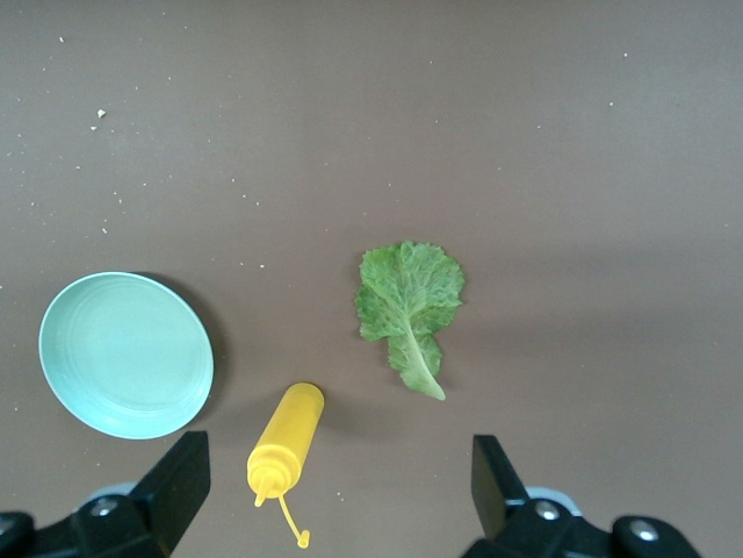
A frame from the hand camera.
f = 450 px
With pixel rows counted downward from the top edge, which has the larger row number, the yellow squeeze bottle @ [276, 458] or the lettuce leaf? the yellow squeeze bottle
Sweeping the lettuce leaf closer to the yellow squeeze bottle @ [276, 458]: fingers go on which side of the lettuce leaf, left or right, in the camera view? right
For the lettuce leaf to have a smaller x coordinate than the yellow squeeze bottle @ [276, 458], which way must the x-axis increase across the image: left or right? left
